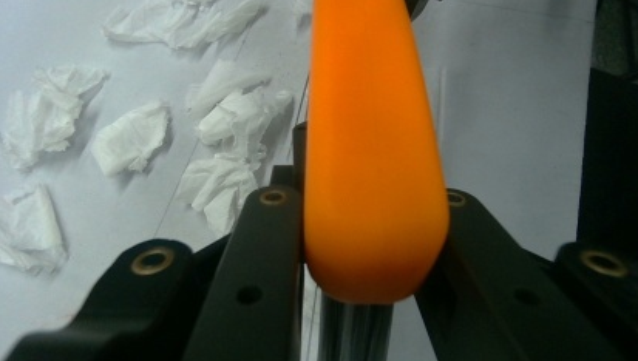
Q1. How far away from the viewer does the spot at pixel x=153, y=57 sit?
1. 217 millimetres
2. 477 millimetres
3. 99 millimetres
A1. 1

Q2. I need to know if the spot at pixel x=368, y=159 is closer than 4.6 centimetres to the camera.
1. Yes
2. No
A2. 2

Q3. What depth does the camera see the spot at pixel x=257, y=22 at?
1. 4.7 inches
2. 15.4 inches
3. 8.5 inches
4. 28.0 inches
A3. 3

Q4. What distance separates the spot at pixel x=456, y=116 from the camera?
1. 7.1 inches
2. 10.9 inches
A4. 1

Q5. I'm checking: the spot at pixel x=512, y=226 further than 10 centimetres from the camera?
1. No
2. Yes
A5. 2

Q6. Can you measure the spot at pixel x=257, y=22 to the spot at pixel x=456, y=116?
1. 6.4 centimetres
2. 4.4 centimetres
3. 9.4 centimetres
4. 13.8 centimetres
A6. 4

